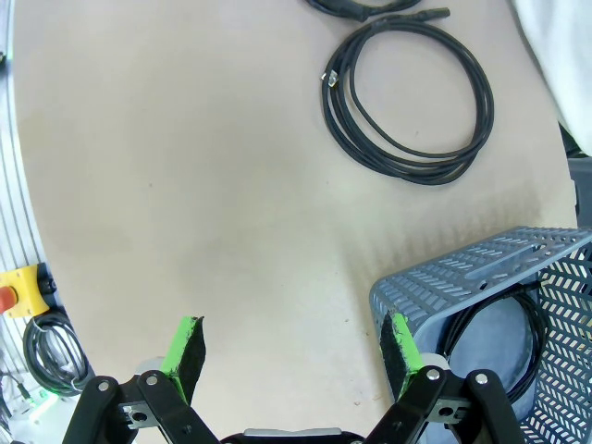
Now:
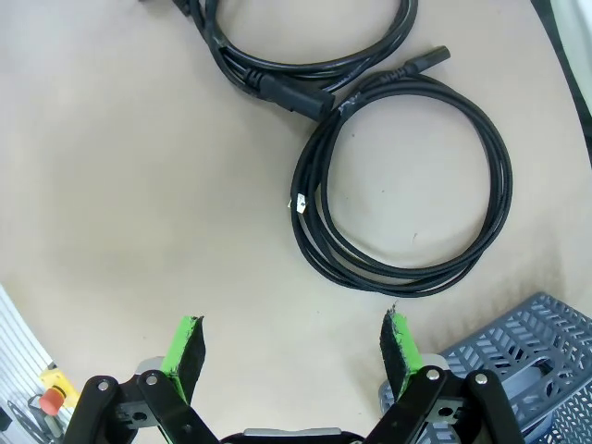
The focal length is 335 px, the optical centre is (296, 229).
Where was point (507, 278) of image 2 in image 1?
[492, 199]
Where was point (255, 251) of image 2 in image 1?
[285, 113]
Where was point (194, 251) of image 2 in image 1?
[233, 104]
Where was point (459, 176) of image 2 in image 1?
[452, 97]
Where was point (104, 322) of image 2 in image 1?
[116, 166]
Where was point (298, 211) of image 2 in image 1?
[329, 85]
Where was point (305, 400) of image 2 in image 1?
[296, 289]
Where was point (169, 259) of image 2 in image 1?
[207, 108]
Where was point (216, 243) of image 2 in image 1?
[254, 101]
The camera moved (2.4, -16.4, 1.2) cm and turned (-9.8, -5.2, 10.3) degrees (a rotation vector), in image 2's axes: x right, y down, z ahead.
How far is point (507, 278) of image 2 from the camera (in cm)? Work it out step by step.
Same point in image 1: (492, 199)
Lens distortion: too large to triangulate
Depth by eye ≈ 26.1 cm
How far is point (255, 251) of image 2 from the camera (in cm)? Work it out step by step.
Same point in image 1: (285, 113)
Lens distortion: small
Corrected for the turn = (285, 113) rotated by (9.8, 5.2, -10.3) degrees = (288, 46)
Disparity in y = 46 − 251 = -205 px
Pixels from centre = 46 − 229 = -183 px
Depth = (focal length × move down − pixels from centre × move ahead) ÷ disparity = (335 × (-16.4) − (-183) × 1.2) ÷ (-205) = (-5494 − (-219.6)) ÷ (-205) = -5274.4 ÷ (-205) = 25.7 cm
